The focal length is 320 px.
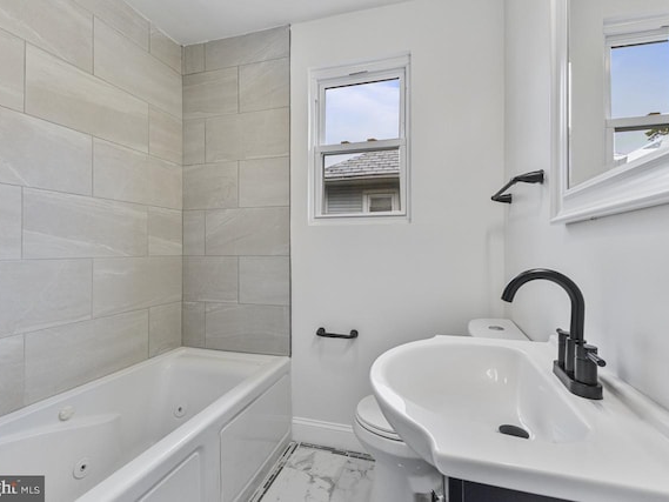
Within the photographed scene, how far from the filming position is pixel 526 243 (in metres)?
1.30

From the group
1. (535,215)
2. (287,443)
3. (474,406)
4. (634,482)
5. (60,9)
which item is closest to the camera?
(634,482)

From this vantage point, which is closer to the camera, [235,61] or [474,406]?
[474,406]

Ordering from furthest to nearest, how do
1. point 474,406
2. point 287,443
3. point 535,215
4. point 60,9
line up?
1. point 287,443
2. point 60,9
3. point 535,215
4. point 474,406

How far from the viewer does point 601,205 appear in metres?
0.68

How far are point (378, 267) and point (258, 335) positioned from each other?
91cm

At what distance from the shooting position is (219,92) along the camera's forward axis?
2178 millimetres

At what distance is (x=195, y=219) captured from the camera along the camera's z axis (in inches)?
87.3

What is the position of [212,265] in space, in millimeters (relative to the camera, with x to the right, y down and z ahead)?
(-834, 96, 2179)

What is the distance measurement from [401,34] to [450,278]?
56.6 inches

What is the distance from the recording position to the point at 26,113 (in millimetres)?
1383

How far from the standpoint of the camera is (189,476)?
3.89ft

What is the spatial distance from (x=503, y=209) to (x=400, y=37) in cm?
116

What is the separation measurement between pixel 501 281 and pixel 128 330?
83.6 inches

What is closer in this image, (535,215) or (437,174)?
(535,215)

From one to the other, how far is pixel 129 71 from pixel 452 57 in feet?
6.12

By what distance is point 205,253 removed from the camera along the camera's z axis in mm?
2198

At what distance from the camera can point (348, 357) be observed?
75.4 inches

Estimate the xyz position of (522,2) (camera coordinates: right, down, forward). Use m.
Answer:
(0.81, -1.07, 1.35)

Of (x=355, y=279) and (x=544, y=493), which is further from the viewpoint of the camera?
(x=355, y=279)

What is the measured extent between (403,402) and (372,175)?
1630 mm

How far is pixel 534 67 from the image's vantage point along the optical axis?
1.18 m

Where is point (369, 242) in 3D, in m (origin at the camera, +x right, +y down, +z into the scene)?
(0.21, -0.05, 1.88)
